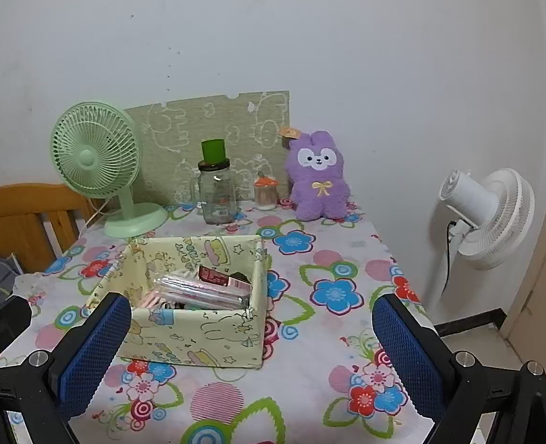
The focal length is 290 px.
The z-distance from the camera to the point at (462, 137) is 72.2 cm.
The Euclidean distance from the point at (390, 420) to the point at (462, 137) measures 80.4 cm.
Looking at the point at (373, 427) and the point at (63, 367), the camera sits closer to the point at (63, 367).
